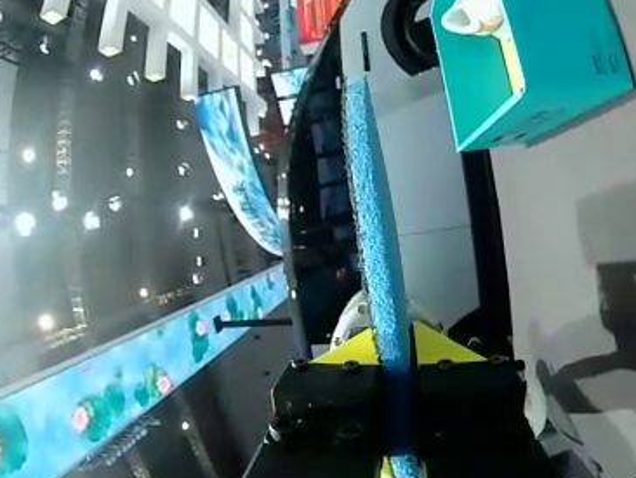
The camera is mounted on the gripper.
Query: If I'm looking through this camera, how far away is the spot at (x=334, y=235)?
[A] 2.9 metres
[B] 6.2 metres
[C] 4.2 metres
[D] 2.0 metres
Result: A
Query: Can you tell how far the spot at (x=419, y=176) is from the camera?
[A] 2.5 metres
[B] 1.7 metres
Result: A
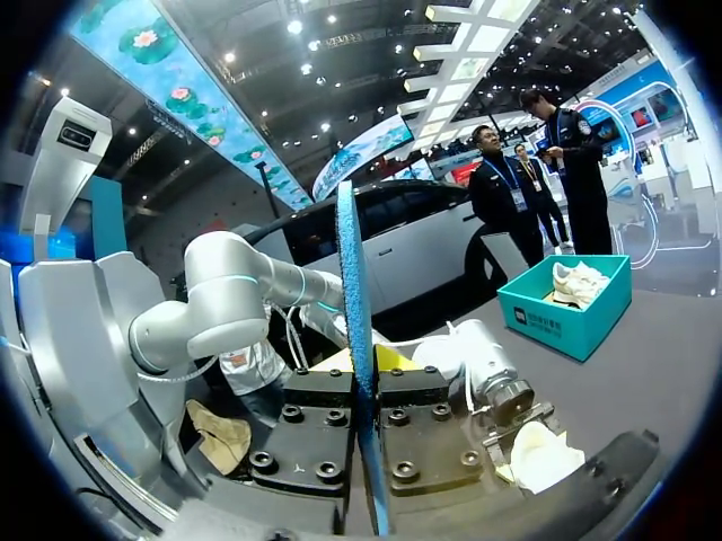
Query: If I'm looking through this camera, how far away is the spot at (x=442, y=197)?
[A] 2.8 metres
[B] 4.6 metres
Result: A
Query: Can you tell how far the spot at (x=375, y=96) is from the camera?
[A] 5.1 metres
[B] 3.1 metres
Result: A
